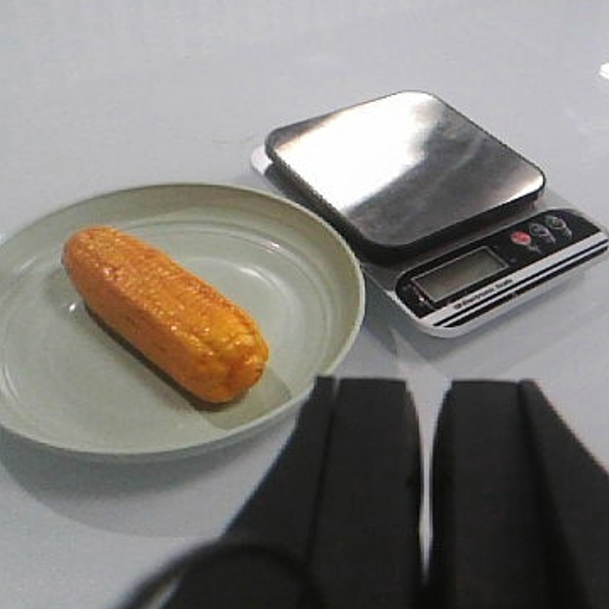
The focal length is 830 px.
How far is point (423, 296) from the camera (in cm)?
44.0
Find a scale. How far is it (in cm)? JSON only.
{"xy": [450, 219], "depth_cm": 47.4}
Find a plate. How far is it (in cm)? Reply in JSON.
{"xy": [31, 357], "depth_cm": 40.5}
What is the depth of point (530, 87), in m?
0.698
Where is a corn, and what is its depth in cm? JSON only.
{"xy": [175, 318], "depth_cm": 38.5}
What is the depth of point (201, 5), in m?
0.774
